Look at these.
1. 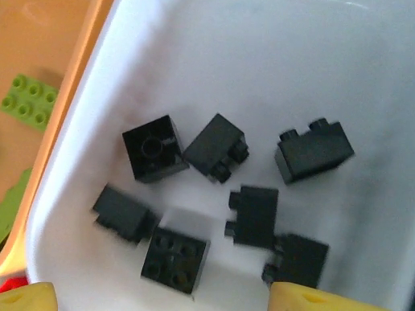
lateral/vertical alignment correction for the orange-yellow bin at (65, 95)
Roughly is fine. Left: 51mm / up: 40mm
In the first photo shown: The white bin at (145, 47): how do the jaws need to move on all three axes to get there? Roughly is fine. Left: 10mm / up: 61mm / forward: 149mm
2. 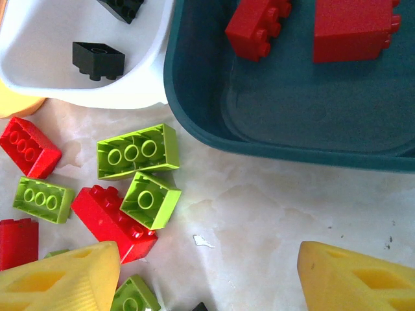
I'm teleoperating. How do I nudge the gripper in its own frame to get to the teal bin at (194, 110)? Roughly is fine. Left: 8mm / up: 33mm / forward: 78mm
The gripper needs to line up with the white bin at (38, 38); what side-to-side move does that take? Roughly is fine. Left: 154mm
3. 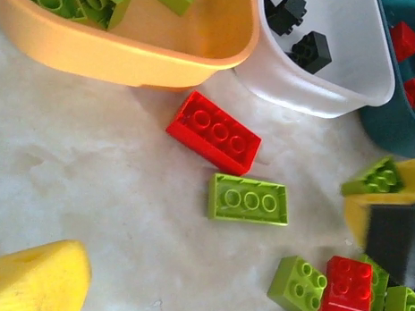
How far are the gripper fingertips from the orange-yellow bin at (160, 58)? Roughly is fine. 140mm
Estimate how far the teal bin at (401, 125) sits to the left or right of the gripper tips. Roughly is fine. Right: 138mm
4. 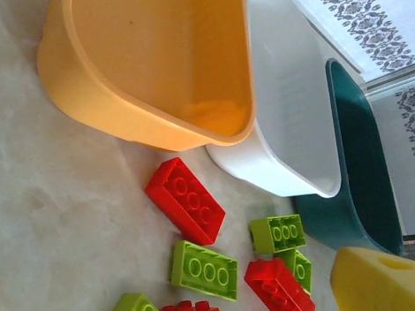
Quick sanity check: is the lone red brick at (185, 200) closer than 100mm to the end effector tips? No
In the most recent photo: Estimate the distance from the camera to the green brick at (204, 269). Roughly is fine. 258mm
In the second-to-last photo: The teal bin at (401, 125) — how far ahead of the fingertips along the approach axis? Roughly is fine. 252mm
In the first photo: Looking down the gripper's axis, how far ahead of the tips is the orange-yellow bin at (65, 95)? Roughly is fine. 101mm
